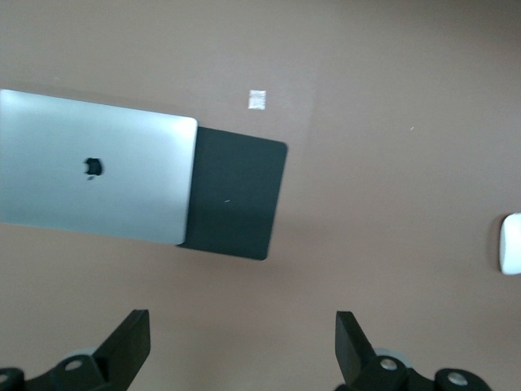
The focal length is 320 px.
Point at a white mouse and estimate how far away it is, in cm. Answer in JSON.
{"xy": [509, 226], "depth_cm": 55.2}
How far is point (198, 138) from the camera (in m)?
0.51
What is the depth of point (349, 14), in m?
0.49
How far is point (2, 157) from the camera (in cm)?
49.4
